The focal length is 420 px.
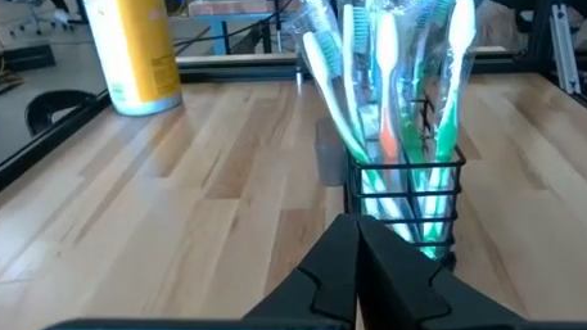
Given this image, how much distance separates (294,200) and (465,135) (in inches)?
9.05

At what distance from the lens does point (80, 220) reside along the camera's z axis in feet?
1.38

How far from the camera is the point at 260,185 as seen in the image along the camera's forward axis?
1.454 ft

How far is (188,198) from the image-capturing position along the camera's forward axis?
435 mm

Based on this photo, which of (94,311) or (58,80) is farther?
(58,80)

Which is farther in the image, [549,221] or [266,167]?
[266,167]

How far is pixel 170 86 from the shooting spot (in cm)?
65.8

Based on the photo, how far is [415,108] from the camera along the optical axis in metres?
0.29

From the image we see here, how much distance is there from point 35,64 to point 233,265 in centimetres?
453.4

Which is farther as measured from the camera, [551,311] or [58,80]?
[58,80]

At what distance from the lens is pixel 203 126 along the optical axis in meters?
0.59

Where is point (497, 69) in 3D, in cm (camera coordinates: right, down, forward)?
(34.8, -16.2, 69.0)

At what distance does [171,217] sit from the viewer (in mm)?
409

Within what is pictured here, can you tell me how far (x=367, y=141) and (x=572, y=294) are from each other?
180 millimetres

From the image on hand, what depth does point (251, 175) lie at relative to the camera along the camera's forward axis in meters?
0.46

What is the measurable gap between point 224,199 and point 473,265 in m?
0.24

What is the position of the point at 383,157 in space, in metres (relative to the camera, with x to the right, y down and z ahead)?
(0.062, -0.005, 0.284)

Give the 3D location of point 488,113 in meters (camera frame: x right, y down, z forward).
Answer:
(0.256, -0.067, 0.532)

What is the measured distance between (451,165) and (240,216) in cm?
20.9

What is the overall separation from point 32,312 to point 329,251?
1.083 feet

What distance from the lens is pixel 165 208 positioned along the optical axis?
0.42m

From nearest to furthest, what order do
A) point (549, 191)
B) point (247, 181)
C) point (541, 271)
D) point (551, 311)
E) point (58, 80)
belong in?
point (551, 311), point (541, 271), point (549, 191), point (247, 181), point (58, 80)

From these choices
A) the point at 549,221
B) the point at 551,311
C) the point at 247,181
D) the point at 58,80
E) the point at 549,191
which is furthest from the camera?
the point at 58,80
